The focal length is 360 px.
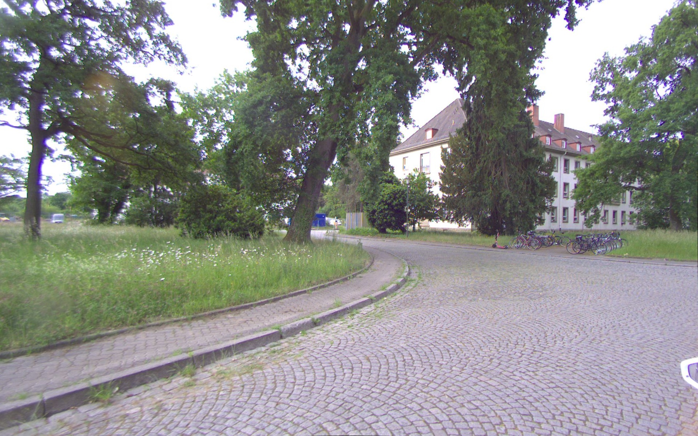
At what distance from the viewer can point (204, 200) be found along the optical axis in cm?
2332

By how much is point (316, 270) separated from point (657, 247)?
60.8ft

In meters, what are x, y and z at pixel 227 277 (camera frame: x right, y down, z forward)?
(-2.44, 1.08, 7.05)

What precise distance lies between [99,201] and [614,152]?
54876mm

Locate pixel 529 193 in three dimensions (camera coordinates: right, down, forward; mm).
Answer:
(14239, -2066, 28720)

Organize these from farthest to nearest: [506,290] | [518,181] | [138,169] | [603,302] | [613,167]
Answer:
[613,167]
[518,181]
[138,169]
[506,290]
[603,302]

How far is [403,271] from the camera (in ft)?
35.7

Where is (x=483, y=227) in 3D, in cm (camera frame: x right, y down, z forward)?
(1227, 66, 3333)

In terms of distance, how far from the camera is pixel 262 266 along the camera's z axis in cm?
789

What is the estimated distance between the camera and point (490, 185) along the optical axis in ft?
97.9

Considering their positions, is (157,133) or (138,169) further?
(138,169)

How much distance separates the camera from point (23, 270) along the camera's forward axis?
5.38m

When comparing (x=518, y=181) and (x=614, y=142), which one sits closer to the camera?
(x=518, y=181)

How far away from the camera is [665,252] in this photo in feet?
57.0

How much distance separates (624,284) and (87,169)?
45519mm

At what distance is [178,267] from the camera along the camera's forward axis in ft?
21.6

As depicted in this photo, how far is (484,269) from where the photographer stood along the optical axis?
11.7m

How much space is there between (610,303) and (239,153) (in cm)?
1323

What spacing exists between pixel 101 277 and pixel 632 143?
41026 millimetres

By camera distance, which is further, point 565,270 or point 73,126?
point 73,126

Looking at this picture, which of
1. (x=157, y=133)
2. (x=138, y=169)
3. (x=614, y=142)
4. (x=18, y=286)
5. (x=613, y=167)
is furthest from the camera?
(x=614, y=142)

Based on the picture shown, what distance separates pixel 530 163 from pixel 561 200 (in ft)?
98.6

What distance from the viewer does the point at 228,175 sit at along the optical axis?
15.6 meters
